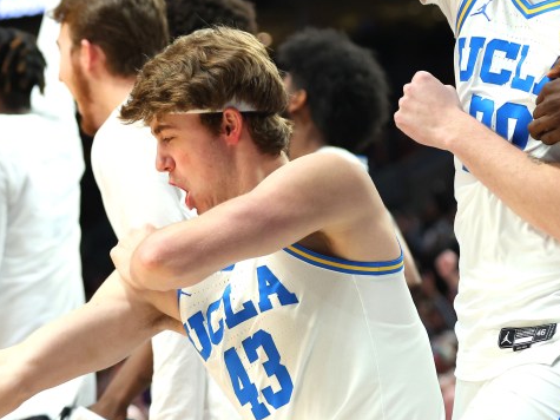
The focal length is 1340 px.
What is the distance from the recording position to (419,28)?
20126 millimetres

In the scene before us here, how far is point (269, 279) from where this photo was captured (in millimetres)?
2963

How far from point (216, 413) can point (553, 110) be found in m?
1.49

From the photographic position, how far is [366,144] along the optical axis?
15.3 ft

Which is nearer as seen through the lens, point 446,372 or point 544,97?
point 544,97

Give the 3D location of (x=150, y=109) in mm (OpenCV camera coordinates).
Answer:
(-290, -225, 2994)

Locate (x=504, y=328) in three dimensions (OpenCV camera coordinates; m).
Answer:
(0.46, 0.24, 2.81)

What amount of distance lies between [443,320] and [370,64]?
4958mm

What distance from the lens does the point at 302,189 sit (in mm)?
2780

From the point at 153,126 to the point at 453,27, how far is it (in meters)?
0.77

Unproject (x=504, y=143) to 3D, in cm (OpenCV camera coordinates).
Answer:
(46, -14, 276)

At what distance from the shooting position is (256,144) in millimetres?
3078

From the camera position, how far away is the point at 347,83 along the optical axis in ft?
14.9

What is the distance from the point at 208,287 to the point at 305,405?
348 millimetres

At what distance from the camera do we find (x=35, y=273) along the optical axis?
194 inches

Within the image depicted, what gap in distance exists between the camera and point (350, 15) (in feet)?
73.8

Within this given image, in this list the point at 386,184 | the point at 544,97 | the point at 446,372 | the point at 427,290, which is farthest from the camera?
the point at 386,184

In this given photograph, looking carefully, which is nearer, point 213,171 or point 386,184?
point 213,171

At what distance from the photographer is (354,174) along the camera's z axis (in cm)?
288

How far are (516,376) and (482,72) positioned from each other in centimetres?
69

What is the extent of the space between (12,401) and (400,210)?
12.5m

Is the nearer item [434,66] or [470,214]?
[470,214]

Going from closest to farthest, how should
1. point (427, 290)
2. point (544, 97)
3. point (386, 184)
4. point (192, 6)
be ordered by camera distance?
point (544, 97) < point (192, 6) < point (427, 290) < point (386, 184)
